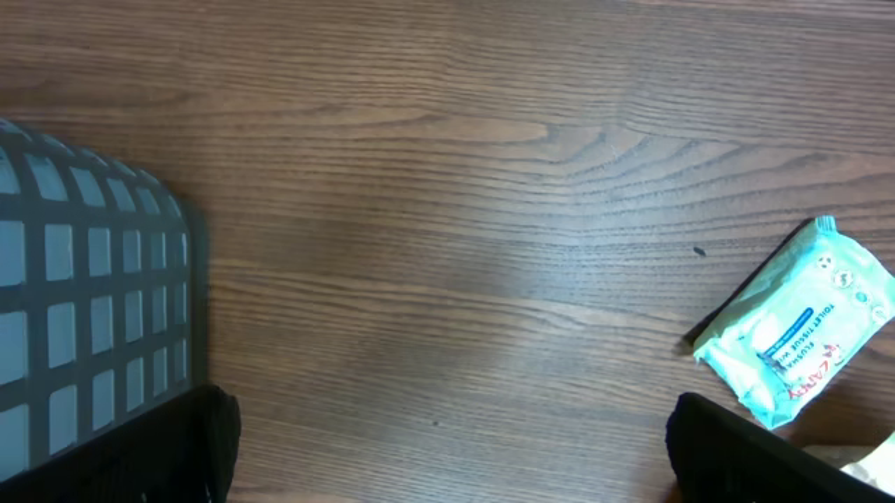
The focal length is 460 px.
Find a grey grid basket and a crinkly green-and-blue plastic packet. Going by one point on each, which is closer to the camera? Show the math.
Grey grid basket: at (98, 277), depth ≈ 21.4 cm
Crinkly green-and-blue plastic packet: at (793, 327), depth ≈ 28.0 cm
Comparison: 21.4 < 28.0
Closer to the camera: grey grid basket
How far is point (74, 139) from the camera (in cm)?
34.2
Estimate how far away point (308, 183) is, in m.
0.329
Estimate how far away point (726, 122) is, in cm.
30.6
